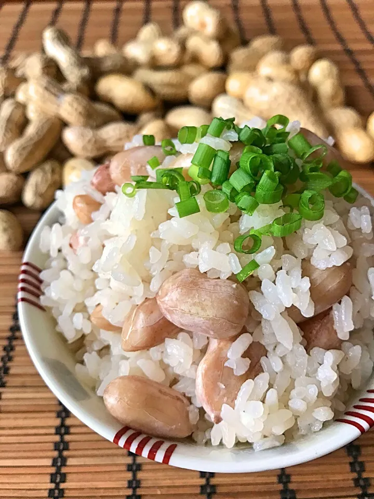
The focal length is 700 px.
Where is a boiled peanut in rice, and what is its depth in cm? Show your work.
Pixel: (204, 304)
Edges: (158, 290), (246, 316)
Apparent size = sqrt((246 - 158)^2 + (316 - 290)^2) = 92 px
True size: about 2.0 cm
Distance = focal length * true size / apparent size = 700 * 2.0 / 92 = 15.2 cm
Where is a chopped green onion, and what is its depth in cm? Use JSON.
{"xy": [220, 168], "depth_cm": 16.3}
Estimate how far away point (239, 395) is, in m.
0.152
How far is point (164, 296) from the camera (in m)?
0.154
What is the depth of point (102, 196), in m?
0.190
